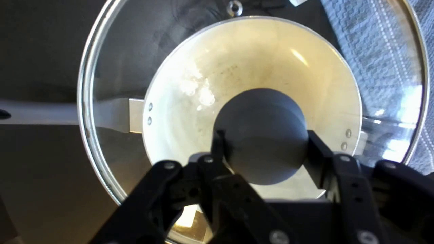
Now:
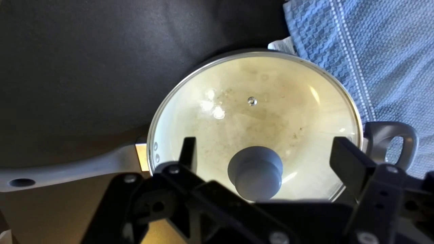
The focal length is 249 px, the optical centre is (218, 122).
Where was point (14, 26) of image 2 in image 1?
out of view
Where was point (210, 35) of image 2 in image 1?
out of view
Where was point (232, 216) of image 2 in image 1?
on the gripper
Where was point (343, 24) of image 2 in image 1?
out of view
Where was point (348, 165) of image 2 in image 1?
on the gripper
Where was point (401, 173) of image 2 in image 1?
on the gripper
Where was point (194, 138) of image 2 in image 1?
on the gripper
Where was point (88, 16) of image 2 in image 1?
out of view
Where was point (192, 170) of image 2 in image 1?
on the gripper
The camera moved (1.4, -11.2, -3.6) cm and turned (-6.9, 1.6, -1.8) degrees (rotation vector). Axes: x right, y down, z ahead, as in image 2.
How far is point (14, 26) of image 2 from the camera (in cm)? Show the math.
In image 1: out of view, so can't triangulate
Depth by eye ~ 31.1 cm
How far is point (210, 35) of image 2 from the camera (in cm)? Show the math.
In image 1: out of view, so can't triangulate
Depth by eye ~ 32.1 cm
